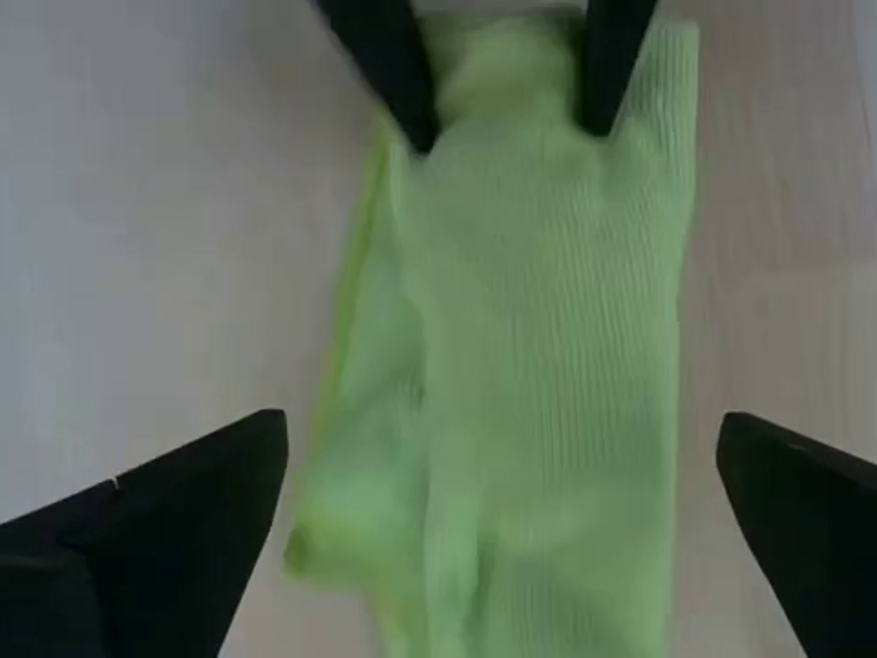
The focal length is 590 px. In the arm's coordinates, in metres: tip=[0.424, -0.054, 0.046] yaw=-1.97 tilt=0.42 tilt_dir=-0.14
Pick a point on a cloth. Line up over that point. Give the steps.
Cloth: at (486, 494)
Where the gripper would land: (510, 425)
Error right in the picture ≈ -0.005 m
Error up in the picture ≈ -0.016 m
Picture right, in the arm's axes = (cos(yaw), sin(yaw)) = (cos(-1.97), sin(-1.97)) = (-0.389, -0.921)
Picture up, in the arm's axes = (-sin(yaw), cos(yaw)) = (0.921, -0.389)
Move = error right · picture right + error up · picture up = -0.005 · (-0.389, -0.921) + (-0.016) · (0.921, -0.389) = (-0.013, 0.011) m
New position = tip + move = (0.424, -0.054) + (-0.013, 0.011) = (0.411, -0.043) m
Length of the move = √((-0.013)² + 0.011²) = 0.017 m
Lined up to begin with (within 0.02 m)? 0.017 < 0.02, so yes
